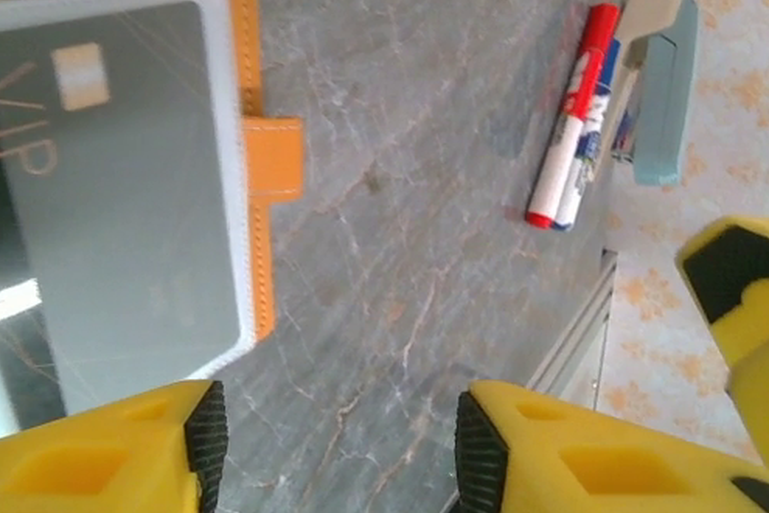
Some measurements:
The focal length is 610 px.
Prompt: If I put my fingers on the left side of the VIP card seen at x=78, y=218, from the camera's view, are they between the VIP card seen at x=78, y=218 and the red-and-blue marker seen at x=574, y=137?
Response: No

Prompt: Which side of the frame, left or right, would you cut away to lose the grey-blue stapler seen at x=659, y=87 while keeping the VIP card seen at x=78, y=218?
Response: Right

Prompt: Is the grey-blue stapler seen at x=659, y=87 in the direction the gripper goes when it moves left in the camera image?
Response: No

